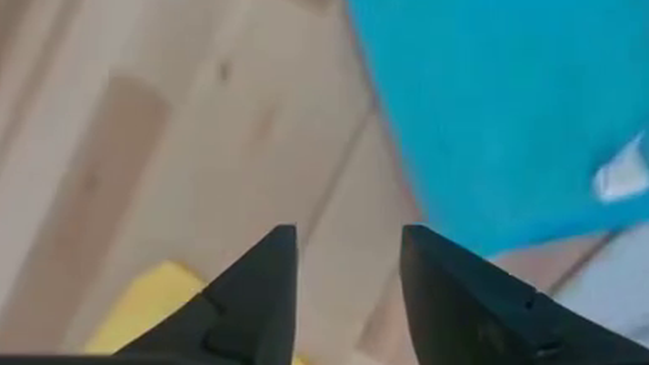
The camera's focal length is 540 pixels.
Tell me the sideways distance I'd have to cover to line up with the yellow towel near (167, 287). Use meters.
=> Left: 0.077 m.
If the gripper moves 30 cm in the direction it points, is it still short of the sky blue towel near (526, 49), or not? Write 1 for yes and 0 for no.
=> 0
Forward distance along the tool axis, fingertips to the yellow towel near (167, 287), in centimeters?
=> 13.9 cm.
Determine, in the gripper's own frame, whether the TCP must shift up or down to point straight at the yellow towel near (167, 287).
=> Down.
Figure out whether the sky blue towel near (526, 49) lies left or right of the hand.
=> Right.
